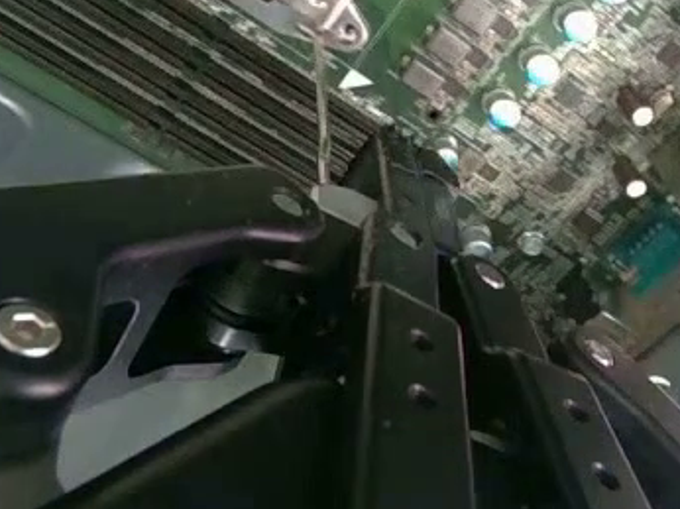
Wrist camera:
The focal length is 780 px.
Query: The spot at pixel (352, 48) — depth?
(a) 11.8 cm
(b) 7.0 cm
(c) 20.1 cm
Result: c
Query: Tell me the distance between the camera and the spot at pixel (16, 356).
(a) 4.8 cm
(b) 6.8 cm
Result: b
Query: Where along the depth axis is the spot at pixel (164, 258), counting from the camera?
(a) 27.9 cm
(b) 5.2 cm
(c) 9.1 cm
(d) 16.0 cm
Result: c
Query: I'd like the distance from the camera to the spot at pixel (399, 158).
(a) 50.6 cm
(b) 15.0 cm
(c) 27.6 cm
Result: b
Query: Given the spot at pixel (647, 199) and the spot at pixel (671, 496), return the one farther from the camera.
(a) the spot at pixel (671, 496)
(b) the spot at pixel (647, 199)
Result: b
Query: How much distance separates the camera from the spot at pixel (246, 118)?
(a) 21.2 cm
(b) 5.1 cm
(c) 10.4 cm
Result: a
